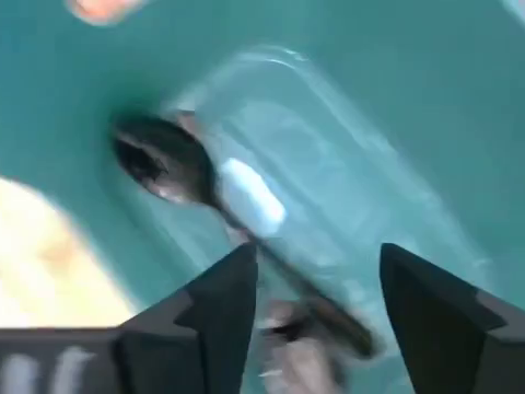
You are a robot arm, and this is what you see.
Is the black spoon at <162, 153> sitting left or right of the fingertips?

left

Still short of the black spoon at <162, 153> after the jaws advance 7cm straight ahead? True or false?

True

